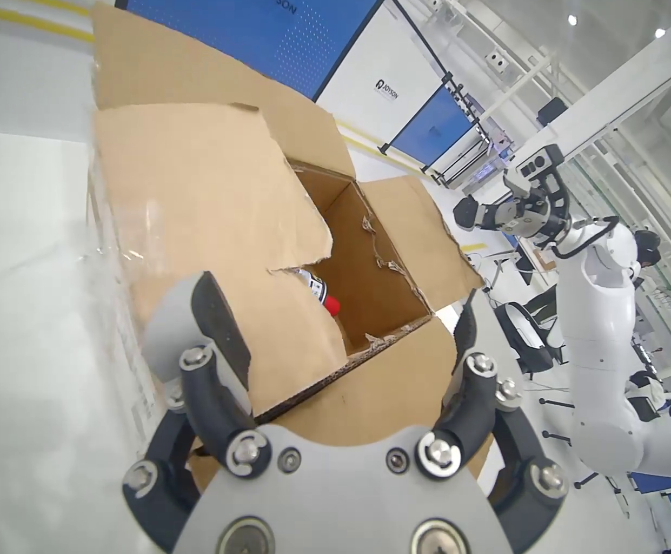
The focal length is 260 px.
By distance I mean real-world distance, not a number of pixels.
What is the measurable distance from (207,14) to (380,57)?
1.41 meters

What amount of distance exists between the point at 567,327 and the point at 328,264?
409 mm

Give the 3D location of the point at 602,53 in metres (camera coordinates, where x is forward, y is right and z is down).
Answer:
(4.308, 5.437, -4.599)

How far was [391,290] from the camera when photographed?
0.37m

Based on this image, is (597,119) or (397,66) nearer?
(397,66)

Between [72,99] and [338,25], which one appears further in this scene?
[338,25]

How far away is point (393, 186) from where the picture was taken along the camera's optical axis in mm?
423

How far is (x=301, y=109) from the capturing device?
0.35 metres

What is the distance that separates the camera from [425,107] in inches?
116.47

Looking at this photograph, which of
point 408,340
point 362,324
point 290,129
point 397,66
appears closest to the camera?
point 408,340

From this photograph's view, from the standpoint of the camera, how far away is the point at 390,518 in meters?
0.05

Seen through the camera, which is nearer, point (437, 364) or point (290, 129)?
point (437, 364)

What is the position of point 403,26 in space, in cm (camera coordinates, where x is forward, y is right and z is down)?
(200.1, 55.2, -206.7)

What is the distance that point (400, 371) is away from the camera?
223 millimetres

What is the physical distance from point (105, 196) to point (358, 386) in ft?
0.67

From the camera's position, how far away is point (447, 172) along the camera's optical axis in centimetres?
459.8

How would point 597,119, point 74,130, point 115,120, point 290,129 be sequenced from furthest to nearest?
point 597,119 > point 74,130 > point 290,129 > point 115,120

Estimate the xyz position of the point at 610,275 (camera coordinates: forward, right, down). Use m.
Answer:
(0.365, 0.432, -0.003)

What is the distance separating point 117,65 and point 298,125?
0.624 ft

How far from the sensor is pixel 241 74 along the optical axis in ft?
0.93

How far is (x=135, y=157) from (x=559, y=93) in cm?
793.2

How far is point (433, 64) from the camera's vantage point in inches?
96.07

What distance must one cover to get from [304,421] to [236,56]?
2.37m
